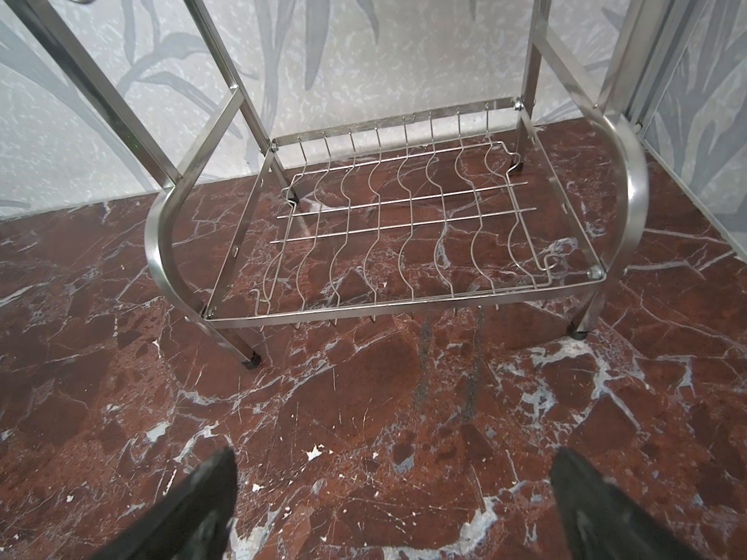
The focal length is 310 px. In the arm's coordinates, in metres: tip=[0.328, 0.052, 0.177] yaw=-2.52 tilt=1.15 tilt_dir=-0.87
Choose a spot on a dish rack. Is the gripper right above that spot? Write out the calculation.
Dish rack: pixel (425, 222)
Spot straight below the gripper: (435, 515)
Offset right in the image ≈ 0.011 m (measured in the arm's xy plane; from this camera angle, the point appears left of the landing spot)
Offset up in the image ≈ 0.278 m
Image right, in the arm's axes = (cos(yaw), sin(yaw)) = (cos(-2.52), sin(-2.52)) = (-0.813, -0.582)
Image up, in the arm's axes = (-sin(yaw), cos(yaw)) = (0.582, -0.813)
Move = offset right × image right + offset up × image up = 0.011 × (-0.813, -0.582) + 0.278 × (0.582, -0.813) = (0.153, -0.232) m
Goal = tip + move = (0.328, 0.052) + (0.153, -0.232) = (0.481, -0.180) m
Distance to move = √(0.153² + (-0.232)²) = 0.278 m
Lined up (within 0.02 m)? 0.278 ≥ 0.02, so no
